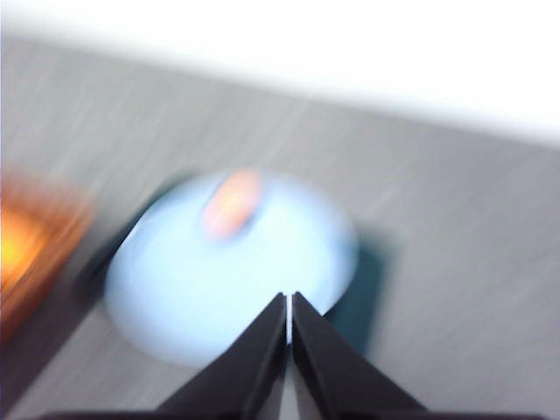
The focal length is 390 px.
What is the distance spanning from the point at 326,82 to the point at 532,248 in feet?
1.367

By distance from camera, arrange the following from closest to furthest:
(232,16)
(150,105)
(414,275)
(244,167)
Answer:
(414,275)
(244,167)
(150,105)
(232,16)

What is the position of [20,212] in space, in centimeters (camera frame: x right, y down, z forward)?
(-23.4, 0.3, 34.9)

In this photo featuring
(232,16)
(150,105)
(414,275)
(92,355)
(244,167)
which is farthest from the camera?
(232,16)

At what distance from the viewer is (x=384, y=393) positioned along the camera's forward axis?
70 millimetres

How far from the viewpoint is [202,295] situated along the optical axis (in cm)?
35.0

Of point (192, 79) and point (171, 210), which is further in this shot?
point (192, 79)

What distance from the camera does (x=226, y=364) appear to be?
0.080 metres

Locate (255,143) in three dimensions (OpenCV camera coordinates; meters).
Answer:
(-0.045, -0.093, 0.562)

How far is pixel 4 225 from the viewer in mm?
358

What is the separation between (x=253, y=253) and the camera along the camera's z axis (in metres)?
0.391

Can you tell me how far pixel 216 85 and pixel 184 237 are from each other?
1.238 ft

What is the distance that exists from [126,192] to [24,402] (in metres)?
0.238

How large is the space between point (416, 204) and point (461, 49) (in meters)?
0.278

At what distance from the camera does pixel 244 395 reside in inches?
2.72

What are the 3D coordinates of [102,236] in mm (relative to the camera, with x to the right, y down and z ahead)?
(-187, 28, 403)

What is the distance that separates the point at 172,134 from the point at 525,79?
528 millimetres

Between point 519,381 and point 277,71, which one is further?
point 277,71

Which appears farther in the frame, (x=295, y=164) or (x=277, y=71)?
(x=277, y=71)

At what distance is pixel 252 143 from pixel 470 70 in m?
0.356

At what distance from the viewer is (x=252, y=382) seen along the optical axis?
7.3cm

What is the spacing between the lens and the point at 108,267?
0.370m

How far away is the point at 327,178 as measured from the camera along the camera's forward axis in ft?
1.683
